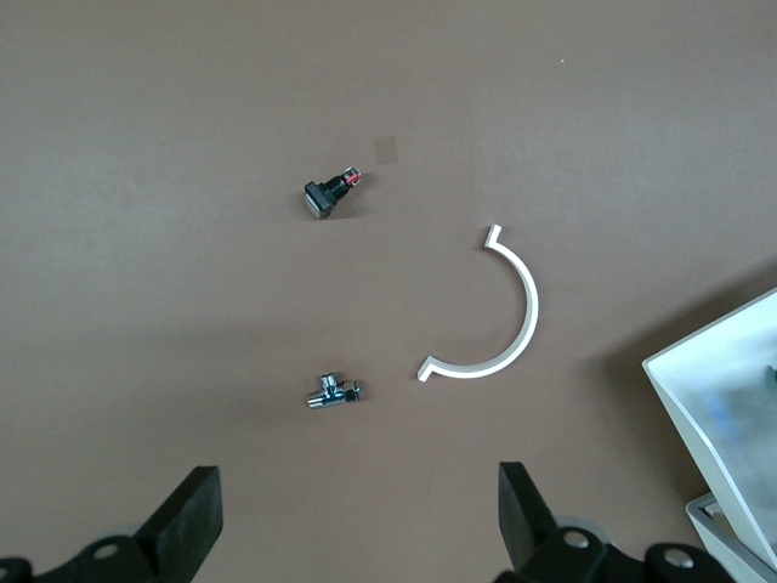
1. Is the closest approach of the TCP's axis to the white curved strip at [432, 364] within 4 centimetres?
No.
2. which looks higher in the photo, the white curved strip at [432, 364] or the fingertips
The white curved strip at [432, 364].
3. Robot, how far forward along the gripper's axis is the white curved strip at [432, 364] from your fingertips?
About 367 millimetres.
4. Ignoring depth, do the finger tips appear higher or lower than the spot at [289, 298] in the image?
Lower.
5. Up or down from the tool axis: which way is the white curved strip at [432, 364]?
Down.
